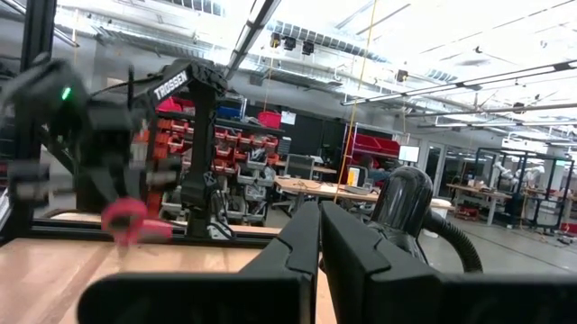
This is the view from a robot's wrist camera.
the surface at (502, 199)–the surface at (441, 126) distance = 163 cm
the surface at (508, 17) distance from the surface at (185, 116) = 395 cm
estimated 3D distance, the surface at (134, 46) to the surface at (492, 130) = 638 cm
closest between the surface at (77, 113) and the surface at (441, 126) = the surface at (77, 113)
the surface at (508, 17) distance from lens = 352 cm
